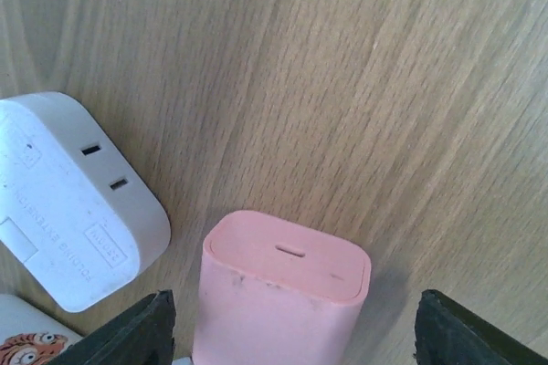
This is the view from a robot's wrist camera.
**In top-left-origin pixel coordinates, is the y of the white socket adapter at [73, 200] minus the y of the pink plug block at [283, 296] positive or negative?**
negative

**If the pink plug block at [283, 296] were moved halfway toward the white socket adapter at [73, 200], would it then be right of the white socket adapter at [73, 200] in the camera's view?**
yes

**If a flashlight at the pink plug block at [283, 296] were aimed straight at the white socket adapter at [73, 200], which way across the photo would its beam point, right or left?**
left

